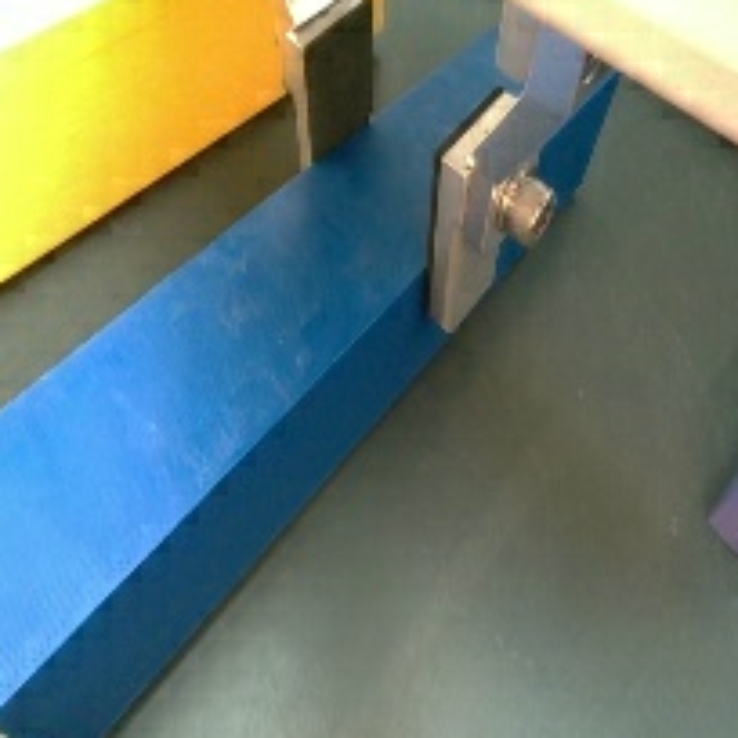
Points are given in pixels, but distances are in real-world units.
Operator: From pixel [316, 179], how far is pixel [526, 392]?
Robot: 3 inches
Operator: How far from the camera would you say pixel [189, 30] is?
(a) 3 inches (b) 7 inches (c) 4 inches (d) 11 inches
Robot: (b)
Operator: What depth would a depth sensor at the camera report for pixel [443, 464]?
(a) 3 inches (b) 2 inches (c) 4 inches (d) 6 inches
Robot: (d)
